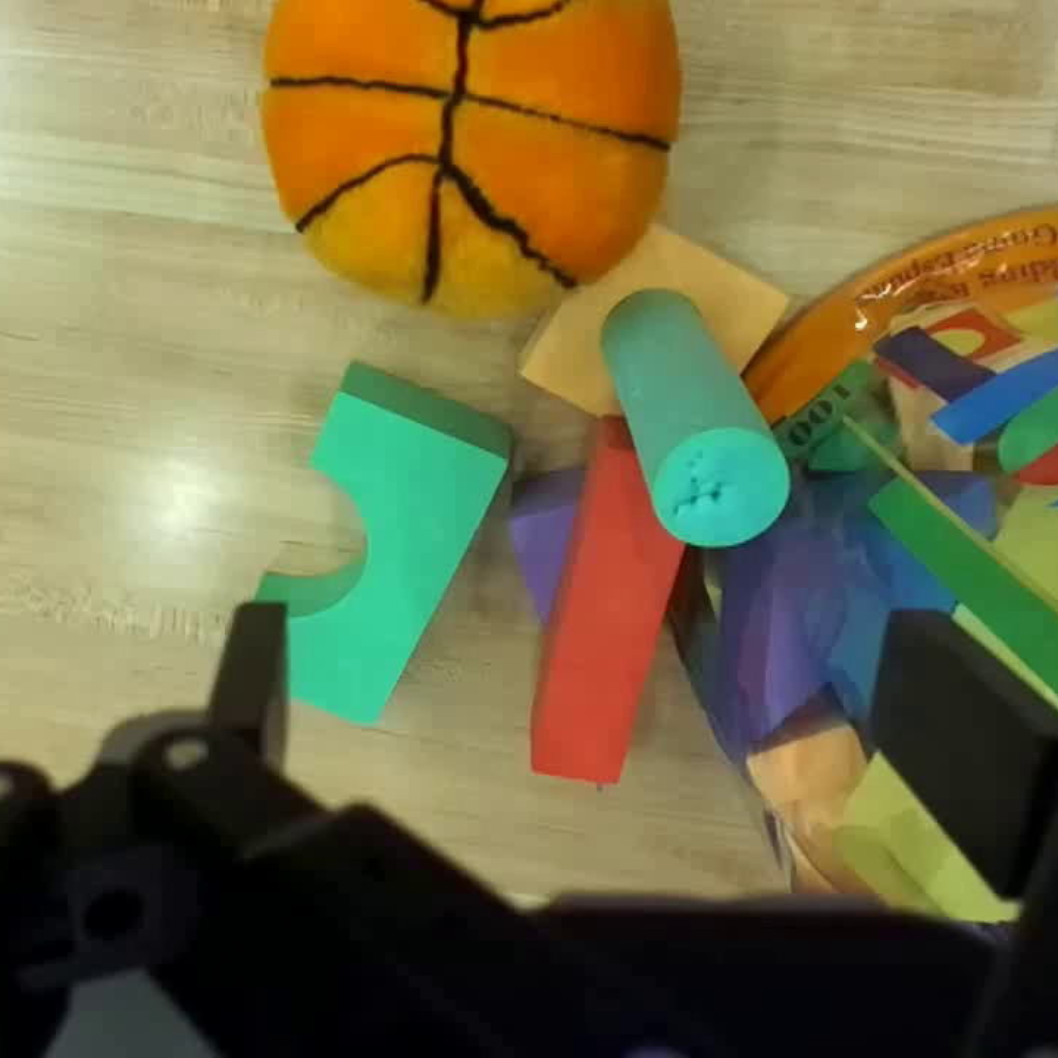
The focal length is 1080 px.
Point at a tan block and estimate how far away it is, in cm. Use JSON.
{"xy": [669, 262], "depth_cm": 40.5}
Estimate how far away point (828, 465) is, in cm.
36.9
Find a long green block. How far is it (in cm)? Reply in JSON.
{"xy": [415, 450], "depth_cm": 43.6}
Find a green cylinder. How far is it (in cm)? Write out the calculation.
Pixel: (714, 465)
Edges: (634, 445), (745, 389)
Apparent size = sqrt((745 - 634)^2 + (445 - 389)^2) = 124 px
Physical size ≈ 3.6 cm
Distance from the camera = focal length * physical size / apparent size = 1080 * 3.6 / 124 = 31.4 cm
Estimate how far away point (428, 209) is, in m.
0.335
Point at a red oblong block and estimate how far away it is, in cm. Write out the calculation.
Pixel: (623, 548)
Edges: (558, 590), (663, 616)
Apparent size = sqrt((663 - 558)^2 + (616 - 590)^2) = 108 px
Physical size ≈ 4.1 cm
Distance from the camera = focal length * physical size / apparent size = 1080 * 4.1 / 108 = 41.0 cm
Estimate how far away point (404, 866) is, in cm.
8.9
